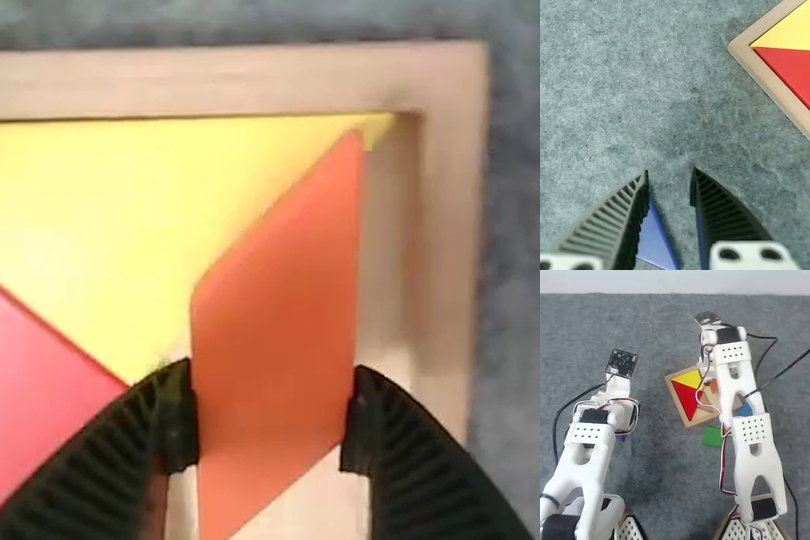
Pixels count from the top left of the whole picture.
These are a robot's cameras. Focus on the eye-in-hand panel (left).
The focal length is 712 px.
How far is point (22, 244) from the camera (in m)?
0.130
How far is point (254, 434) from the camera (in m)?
0.124
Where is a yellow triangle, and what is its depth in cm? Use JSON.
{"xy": [98, 229], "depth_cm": 12.9}
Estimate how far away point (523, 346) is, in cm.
14.3
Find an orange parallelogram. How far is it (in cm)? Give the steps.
Location: (276, 355)
Edge pixels: (190, 339), (353, 347)
Size in the image = sqrt((353 - 190)**2 + (347 - 339)**2) = 163 px
Physical size ~ 2.7 cm
Depth = focal length * physical size / size in the image = 712 * 2.7 / 163 = 11.8 cm
